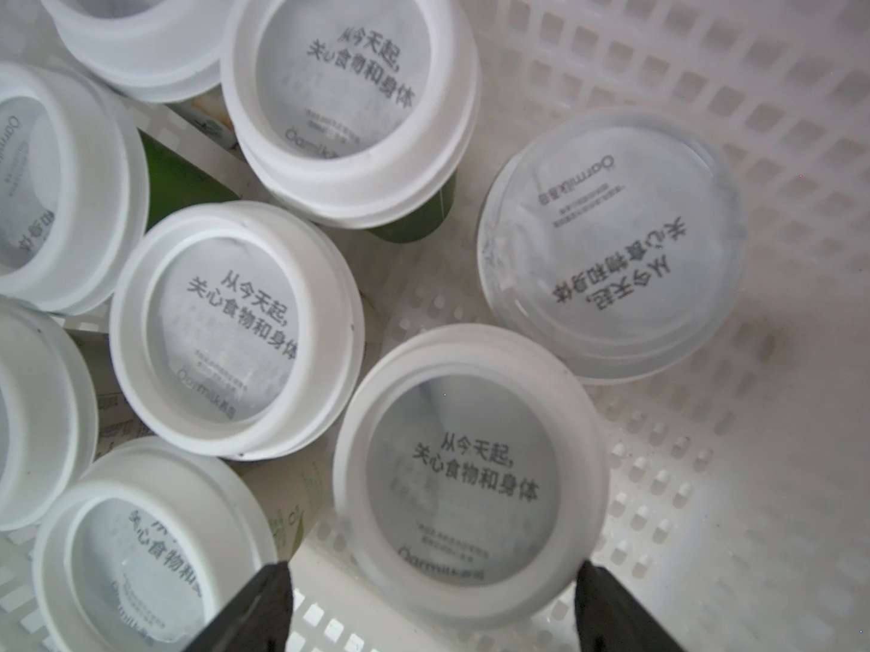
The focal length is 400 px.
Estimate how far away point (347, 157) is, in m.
0.104
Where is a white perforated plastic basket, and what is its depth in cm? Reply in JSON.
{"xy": [800, 536], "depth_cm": 13.1}
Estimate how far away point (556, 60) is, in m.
0.124
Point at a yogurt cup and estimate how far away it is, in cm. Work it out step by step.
Pixel: (351, 81)
Edges: (233, 120), (475, 120)
Size in the image = 475 - 233 = 242 px
Real size ~ 6.4 cm
Distance = focal length * real size / size in the image = 400 * 6.4 / 242 = 10.6 cm
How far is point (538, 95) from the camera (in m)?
0.137
